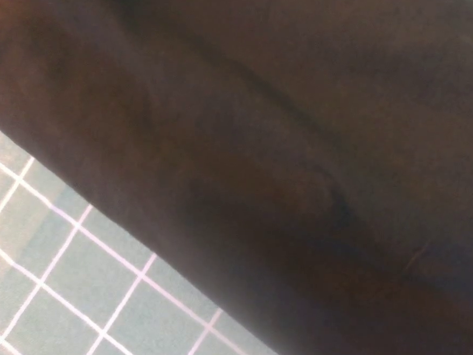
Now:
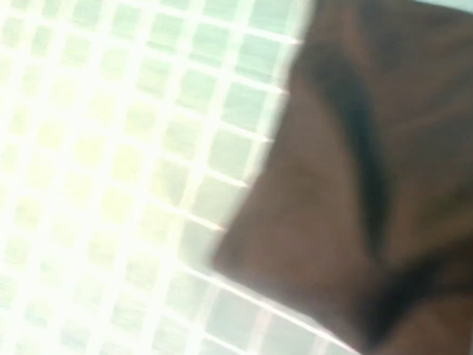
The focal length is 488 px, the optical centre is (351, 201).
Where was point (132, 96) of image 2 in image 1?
out of view
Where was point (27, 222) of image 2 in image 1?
out of view
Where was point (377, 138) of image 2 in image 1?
out of view
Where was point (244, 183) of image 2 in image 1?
out of view
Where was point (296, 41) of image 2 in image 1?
out of view
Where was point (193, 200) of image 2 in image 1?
out of view
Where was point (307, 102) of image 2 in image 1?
out of view
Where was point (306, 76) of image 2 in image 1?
out of view
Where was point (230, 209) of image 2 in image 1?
out of view
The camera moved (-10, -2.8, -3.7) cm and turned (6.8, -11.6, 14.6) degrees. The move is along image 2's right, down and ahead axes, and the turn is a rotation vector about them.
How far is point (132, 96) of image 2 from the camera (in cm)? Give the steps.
Same point in image 1: out of view, so can't triangulate
Depth by eye ~ 45.8 cm
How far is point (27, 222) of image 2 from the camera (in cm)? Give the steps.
Same point in image 1: out of view, so can't triangulate
Depth by eye ~ 50.7 cm
